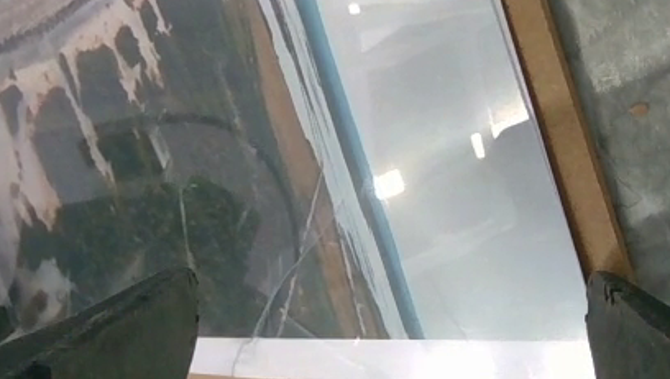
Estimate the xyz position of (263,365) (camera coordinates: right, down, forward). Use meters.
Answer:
(-0.025, 0.063, 0.261)

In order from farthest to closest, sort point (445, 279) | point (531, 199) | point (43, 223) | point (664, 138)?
point (43, 223) → point (445, 279) → point (531, 199) → point (664, 138)

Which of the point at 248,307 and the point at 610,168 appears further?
the point at 248,307

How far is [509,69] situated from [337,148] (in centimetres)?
6.2

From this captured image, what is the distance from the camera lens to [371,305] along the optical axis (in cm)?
20.6

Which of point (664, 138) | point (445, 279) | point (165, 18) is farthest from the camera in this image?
point (165, 18)

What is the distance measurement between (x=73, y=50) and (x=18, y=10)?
0.048 meters

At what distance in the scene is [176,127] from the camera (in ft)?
0.844

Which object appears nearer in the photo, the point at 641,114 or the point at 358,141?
the point at 641,114

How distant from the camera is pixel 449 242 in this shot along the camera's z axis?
17.6 cm

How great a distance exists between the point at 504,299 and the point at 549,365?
0.019m

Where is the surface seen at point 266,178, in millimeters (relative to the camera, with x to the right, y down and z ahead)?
(-20, -4, 225)

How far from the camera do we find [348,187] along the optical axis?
0.198 metres

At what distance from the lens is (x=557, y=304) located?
15.7cm

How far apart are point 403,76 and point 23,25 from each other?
222 mm

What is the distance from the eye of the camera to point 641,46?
129mm

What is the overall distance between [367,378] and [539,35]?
4.76 inches

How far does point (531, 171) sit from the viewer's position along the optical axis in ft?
0.501

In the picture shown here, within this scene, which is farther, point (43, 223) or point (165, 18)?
point (43, 223)

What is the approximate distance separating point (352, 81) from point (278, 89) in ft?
0.102

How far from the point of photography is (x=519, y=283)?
163 millimetres

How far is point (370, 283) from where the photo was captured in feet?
0.669

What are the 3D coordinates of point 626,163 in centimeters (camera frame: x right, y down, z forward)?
(5.8, -0.5, 13.7)
